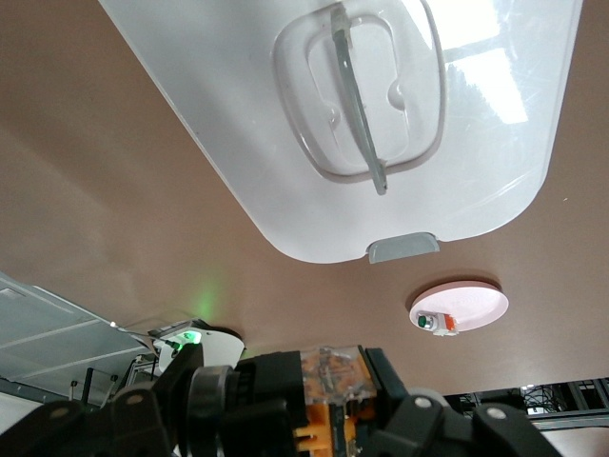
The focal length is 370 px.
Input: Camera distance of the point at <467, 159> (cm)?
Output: 26.8 cm.
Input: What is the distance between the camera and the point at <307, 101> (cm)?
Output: Around 23.6 cm.
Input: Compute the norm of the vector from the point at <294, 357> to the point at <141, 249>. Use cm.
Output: They're about 54.7 cm apart.
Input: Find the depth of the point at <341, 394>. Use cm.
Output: Close to 11.8 cm.
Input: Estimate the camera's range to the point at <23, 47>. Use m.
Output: Somewhere near 0.358 m.
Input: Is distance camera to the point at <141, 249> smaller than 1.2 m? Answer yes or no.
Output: Yes
